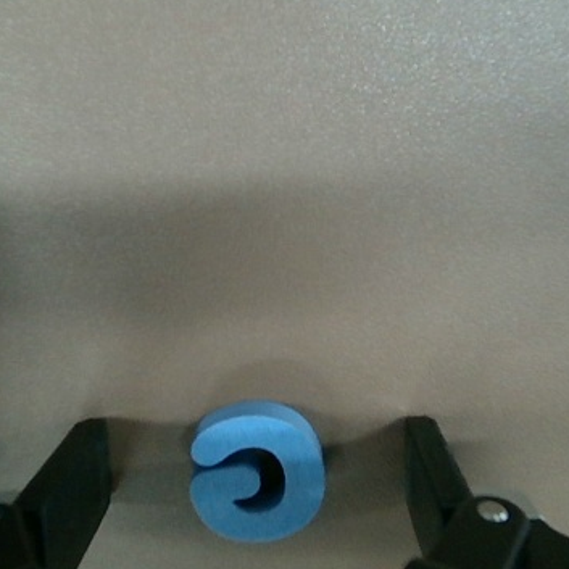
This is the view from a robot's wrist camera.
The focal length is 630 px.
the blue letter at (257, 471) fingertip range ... 0.021 m.
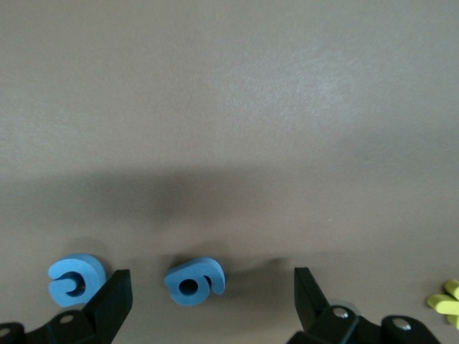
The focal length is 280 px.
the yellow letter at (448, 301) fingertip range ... 0.136 m.
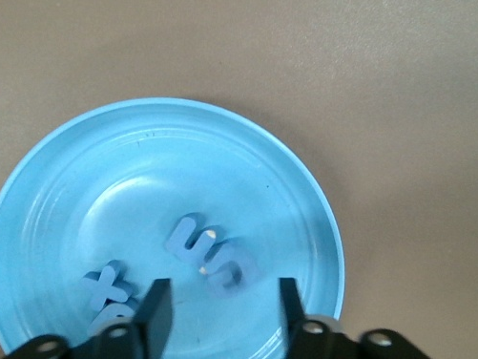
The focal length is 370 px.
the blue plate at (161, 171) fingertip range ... 0.085 m.
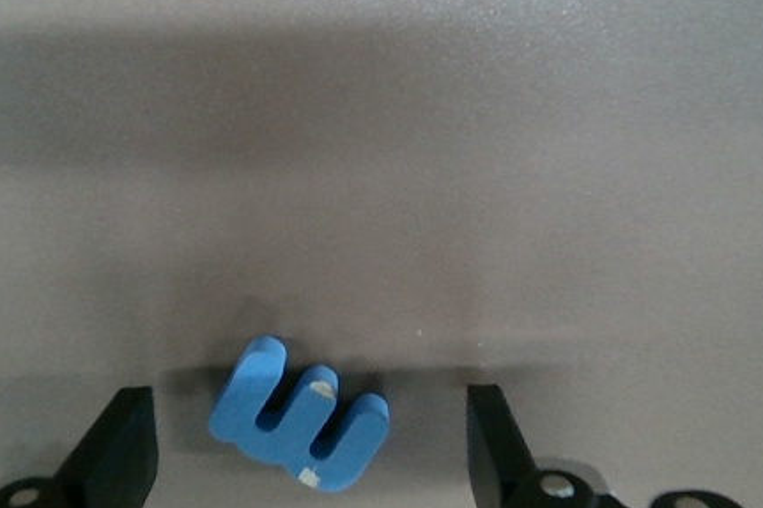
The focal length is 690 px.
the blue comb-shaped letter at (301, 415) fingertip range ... 0.017 m.
